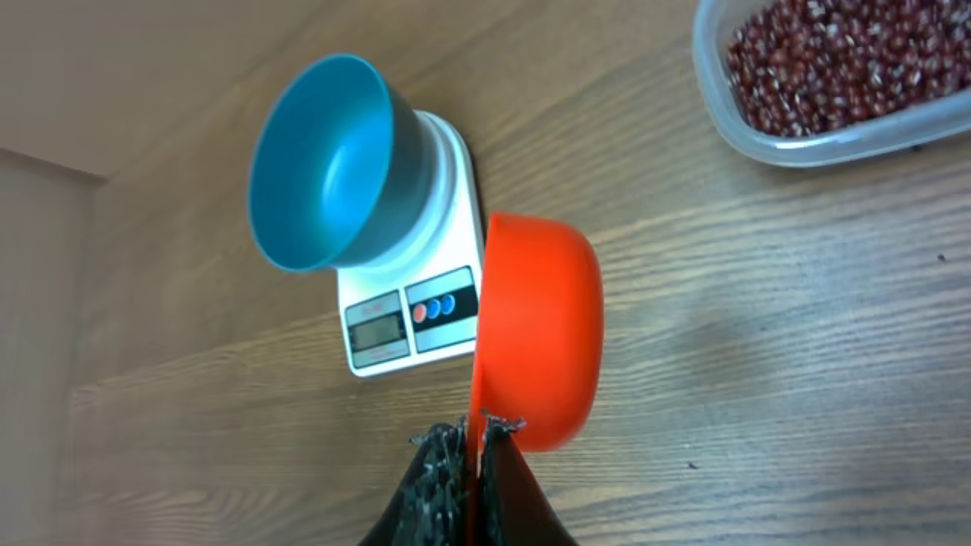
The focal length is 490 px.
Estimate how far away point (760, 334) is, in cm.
27.4
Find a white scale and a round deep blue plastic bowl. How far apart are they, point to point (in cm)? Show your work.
White scale: pixel (410, 293), depth ~ 39.8 cm
Round deep blue plastic bowl: pixel (342, 158), depth ~ 43.7 cm
Gap across the image ~ 13.6 cm
Depth gap = 43.7 - 39.8 = 3.9 cm
Total distance = sqrt(gap across the image**2 + depth gap**2) = sqrt(13.6**2 + 3.9**2) = 14.1 cm
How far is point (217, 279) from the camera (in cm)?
61.1
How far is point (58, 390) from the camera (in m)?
0.826
